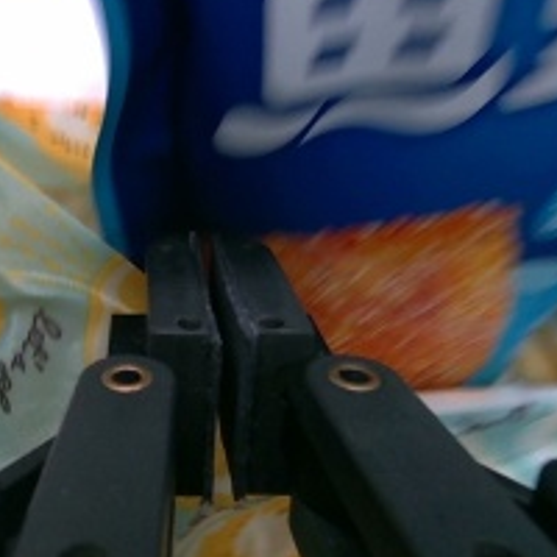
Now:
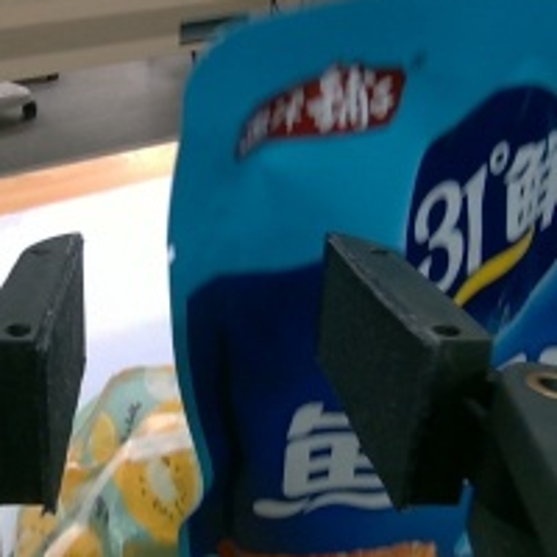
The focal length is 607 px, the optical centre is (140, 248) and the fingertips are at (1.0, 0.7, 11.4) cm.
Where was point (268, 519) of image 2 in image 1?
[237, 157]
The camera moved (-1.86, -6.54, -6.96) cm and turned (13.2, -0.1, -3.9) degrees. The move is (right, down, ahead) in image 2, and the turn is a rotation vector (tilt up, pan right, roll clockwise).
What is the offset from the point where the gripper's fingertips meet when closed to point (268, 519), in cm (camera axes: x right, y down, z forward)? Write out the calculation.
Same point in image 1: (237, 157)
Lens distortion: small
With the camera's turn undone = (237, 157) rotated by (-13.2, 0.1, 3.9) degrees = (239, 304)
Shift in y = 304 - 519 = -215 px
Pixels from centre = 304 - 248 = 56 px
Depth = (focal length * move down - pixels from centre * move ahead) / shift = (607 * (-6.54) - 56 * (-6.96)) / (-215) = (-3969.78 - (-389.76)) / (-215) = -3580.02 / (-215) = 16.7 cm
Right of the camera = (x - centre x) * depth / focal length = (268 - 140) * 16.7 / 607 = 3.5 cm
Down from the camera = (y - centre y) * depth / focal length = (519 - 248) * 16.7 / 607 = 7.5 cm
From the fingertips = (right, down, depth) - fingertips = (3.5, 7.5, 16.7) - (1.0, 0.7, 11.4) = (2.5, 6.8, 5.3) cm
Between the fingers? no
